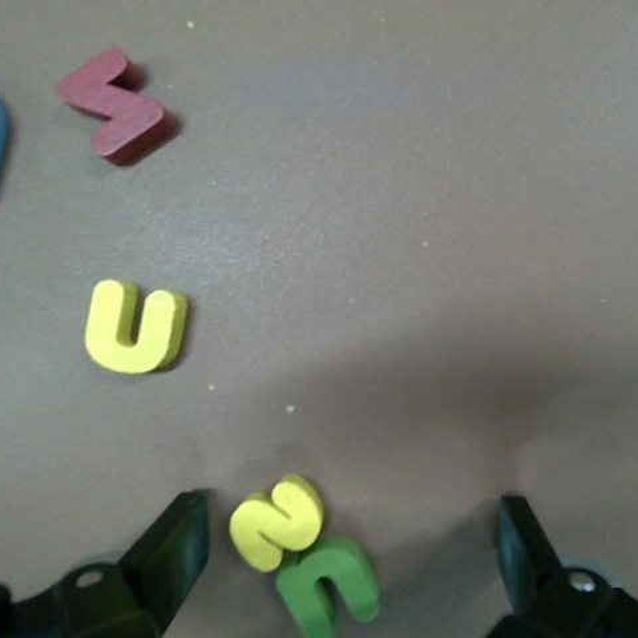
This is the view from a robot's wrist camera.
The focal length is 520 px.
To be in line with the red zigzag foam letter, the fingertips should slide 70 mm left.
